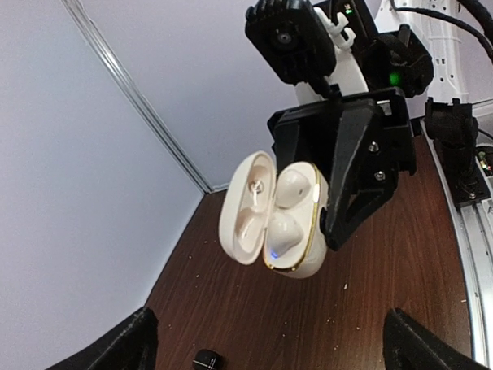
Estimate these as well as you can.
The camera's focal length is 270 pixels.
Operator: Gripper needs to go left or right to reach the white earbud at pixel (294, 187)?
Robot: Right
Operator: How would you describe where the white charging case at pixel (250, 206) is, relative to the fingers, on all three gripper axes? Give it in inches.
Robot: Left 0.4 in, up 1.0 in, forward 1.9 in
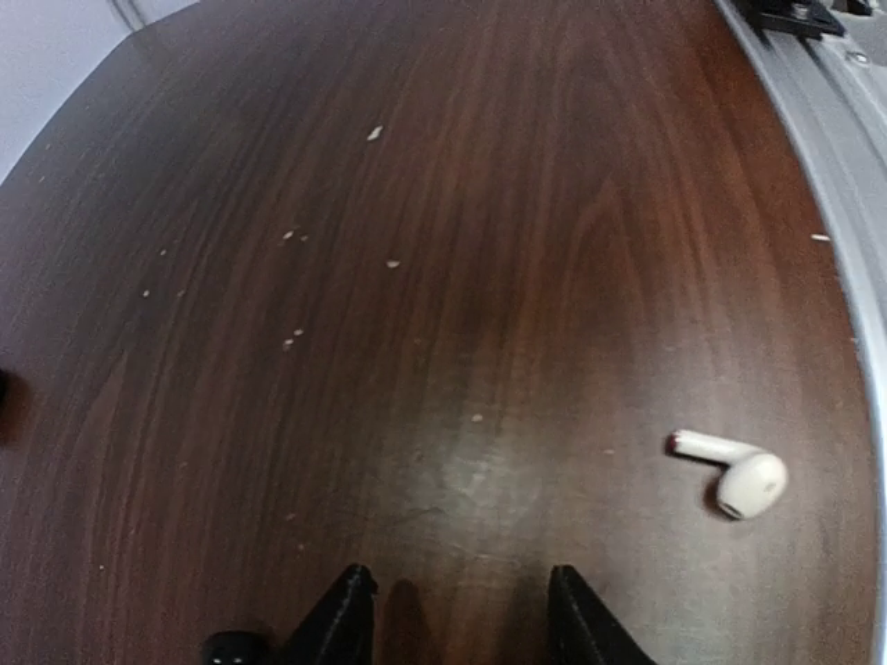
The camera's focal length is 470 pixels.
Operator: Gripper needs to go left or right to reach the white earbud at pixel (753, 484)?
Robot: Right
